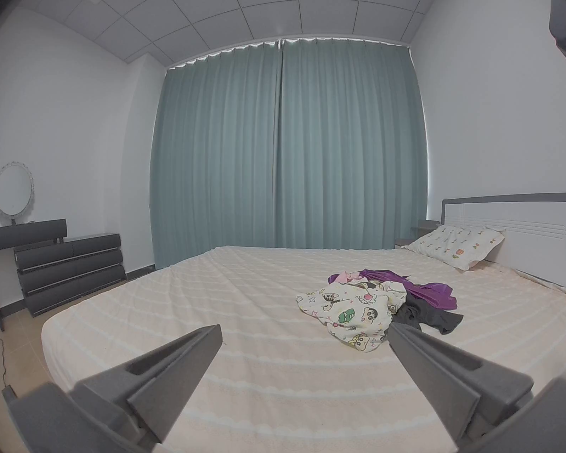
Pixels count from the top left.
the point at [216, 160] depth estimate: 1.96 m
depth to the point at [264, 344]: 0.37 m
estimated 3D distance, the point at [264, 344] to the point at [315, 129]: 1.92 m
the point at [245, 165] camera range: 1.90 m
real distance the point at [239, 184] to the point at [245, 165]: 0.21 m
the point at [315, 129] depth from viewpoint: 1.76 m
